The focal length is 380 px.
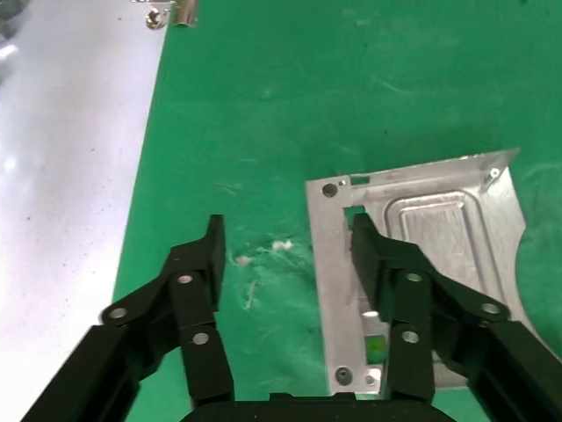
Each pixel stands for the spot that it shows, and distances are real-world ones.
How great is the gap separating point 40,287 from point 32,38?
13.65 inches

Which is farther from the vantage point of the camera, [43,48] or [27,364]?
[43,48]

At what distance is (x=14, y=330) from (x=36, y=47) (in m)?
0.365

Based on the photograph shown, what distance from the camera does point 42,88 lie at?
18.35 inches

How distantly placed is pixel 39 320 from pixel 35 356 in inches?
1.34

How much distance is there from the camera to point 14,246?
0.398 meters

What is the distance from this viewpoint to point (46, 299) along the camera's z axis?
372mm

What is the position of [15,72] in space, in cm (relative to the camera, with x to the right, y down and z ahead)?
(-35.0, -18.2, 48.4)

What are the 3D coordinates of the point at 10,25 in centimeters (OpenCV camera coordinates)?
(-37.9, -26.0, 51.4)

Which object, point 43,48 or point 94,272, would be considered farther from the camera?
point 43,48

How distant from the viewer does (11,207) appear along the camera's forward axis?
0.416 m

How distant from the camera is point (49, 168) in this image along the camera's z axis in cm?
42.3

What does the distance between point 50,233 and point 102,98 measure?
168 mm

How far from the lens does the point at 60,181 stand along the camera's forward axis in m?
0.415

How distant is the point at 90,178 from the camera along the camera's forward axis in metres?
0.410

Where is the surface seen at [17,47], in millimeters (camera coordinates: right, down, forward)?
(-358, -222, 498)

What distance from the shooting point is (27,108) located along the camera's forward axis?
45.9 centimetres

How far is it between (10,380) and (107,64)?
36.5 cm

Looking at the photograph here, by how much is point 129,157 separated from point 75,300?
0.157 metres

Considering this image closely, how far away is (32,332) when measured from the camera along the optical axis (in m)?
0.364
